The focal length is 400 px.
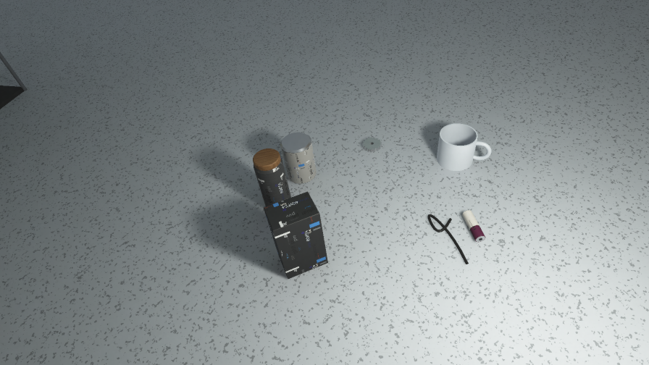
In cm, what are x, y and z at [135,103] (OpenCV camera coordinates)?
(-63.1, -26.2, 135.0)

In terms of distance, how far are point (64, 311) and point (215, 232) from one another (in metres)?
0.330

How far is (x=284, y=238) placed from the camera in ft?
2.392

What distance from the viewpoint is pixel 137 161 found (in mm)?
1132

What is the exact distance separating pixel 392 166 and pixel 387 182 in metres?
0.055

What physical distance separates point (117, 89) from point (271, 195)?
0.886 metres

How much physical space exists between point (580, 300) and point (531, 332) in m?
0.117

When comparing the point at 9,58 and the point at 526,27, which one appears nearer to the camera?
the point at 526,27

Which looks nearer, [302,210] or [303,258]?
[302,210]

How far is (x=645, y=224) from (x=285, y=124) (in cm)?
88.3

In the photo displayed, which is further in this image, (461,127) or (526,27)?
(526,27)

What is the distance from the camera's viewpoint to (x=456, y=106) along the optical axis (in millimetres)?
1162

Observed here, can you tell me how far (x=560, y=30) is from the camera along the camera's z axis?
1402mm

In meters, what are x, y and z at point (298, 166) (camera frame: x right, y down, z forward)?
(-0.061, -0.038, 0.956)

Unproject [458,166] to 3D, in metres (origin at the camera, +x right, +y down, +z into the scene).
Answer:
(0.320, -0.039, 0.969)

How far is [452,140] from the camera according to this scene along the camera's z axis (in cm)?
102.1

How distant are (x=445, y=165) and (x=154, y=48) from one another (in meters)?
1.279

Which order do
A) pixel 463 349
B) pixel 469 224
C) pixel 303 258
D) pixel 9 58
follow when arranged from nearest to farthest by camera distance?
1. pixel 463 349
2. pixel 303 258
3. pixel 469 224
4. pixel 9 58

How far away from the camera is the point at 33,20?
199.6 centimetres

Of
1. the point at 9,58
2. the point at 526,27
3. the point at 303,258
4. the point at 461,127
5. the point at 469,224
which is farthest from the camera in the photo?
the point at 9,58

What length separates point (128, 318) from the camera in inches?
31.16

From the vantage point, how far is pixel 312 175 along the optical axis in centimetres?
99.8

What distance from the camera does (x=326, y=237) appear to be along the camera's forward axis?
88.0cm
